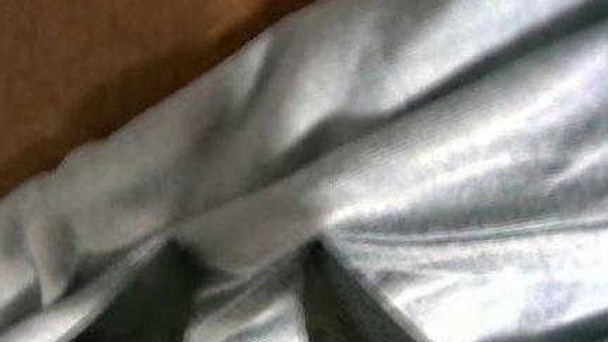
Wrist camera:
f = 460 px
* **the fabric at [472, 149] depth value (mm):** 79
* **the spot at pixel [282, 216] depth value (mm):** 87
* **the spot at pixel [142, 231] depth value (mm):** 92
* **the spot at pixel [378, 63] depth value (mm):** 73
